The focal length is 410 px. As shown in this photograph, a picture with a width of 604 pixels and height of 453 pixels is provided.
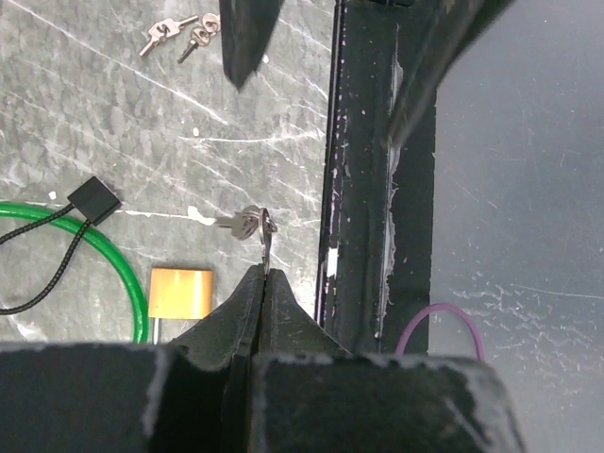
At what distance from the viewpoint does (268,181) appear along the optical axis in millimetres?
413

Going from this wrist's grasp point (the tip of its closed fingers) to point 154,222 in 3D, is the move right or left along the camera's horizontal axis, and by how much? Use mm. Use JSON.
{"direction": "left", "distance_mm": 128}

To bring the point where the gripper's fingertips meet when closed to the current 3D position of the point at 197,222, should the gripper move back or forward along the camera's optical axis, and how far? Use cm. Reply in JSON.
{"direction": "forward", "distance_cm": 24.2}

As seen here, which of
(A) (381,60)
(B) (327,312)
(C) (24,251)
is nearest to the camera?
(C) (24,251)

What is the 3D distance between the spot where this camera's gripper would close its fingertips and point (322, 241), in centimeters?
27.9

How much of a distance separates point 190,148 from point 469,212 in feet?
1.030

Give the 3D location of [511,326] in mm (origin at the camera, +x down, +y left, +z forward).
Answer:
(114, -240, 473)

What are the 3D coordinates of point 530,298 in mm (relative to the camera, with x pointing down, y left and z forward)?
(84, -267, 483)

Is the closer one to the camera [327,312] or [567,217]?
[327,312]

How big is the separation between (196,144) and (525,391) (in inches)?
17.89

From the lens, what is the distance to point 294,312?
0.325 ft

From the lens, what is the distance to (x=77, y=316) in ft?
1.170

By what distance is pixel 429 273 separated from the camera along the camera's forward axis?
449mm

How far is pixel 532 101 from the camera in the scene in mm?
506

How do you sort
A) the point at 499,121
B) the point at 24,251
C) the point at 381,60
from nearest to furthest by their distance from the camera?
the point at 24,251, the point at 381,60, the point at 499,121

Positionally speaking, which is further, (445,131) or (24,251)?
(445,131)

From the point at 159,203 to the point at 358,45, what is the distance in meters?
0.272

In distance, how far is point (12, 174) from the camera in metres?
0.350

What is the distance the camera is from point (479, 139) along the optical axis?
0.480 m

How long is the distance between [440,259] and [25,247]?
0.410 metres

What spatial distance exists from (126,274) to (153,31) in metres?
0.235

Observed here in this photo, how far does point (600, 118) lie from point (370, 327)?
41.1 centimetres

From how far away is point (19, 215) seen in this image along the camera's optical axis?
341 millimetres

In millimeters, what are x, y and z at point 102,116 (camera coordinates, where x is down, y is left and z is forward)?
(-103, 188, 374)

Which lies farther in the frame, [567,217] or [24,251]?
[567,217]

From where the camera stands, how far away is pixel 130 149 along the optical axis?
1.243 feet

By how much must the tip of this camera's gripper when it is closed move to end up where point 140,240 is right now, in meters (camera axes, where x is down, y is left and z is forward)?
(-0.006, 0.140, 0.227)
